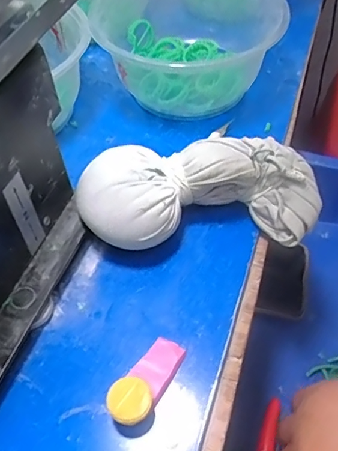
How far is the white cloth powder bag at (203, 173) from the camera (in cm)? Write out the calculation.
Edge pixels: (75, 193), (318, 188)
Physical span ~ 14.1 cm
Span in the image = sqrt((318 - 75)**2 + (193 - 188)**2) = 243 px
Focal length ~ 460 px
Depth = focal length * physical span / span in the image = 460 * 14.1 / 243 = 26.7 cm
